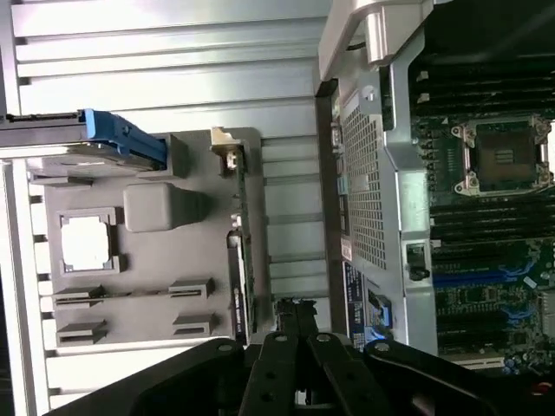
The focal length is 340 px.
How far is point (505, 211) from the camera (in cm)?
33.1
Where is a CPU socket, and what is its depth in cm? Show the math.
Location: (506, 149)
Endpoints: (463, 158), (546, 153)
Apparent size = √((546 - 463)² + (158 - 153)²) = 83 px
Actual size ≈ 8.0 cm
Depth = focal length · actual size / apparent size = 340 · 8.0 / 83 = 32.8 cm
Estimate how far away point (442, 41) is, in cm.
28.4
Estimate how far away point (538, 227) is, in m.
0.331
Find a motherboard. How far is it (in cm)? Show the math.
Location: (482, 117)
Endpoints: (482, 64), (482, 368)
Apparent size = 368 - 64 = 304 px
Actual size ≈ 29.3 cm
Depth = focal length · actual size / apparent size = 340 · 29.3 / 304 = 32.8 cm
